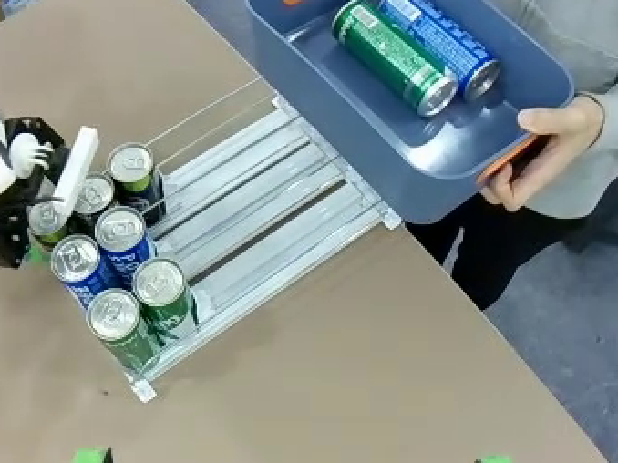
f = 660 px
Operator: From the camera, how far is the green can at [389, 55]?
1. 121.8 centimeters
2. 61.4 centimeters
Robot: 2
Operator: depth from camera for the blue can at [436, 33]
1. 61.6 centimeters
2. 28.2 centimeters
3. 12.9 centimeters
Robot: 1
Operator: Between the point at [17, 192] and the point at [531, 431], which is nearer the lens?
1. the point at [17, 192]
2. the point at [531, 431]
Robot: 1
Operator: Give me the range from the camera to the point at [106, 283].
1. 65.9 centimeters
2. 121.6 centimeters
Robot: 1
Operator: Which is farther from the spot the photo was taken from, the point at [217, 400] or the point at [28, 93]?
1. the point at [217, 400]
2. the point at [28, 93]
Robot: 2
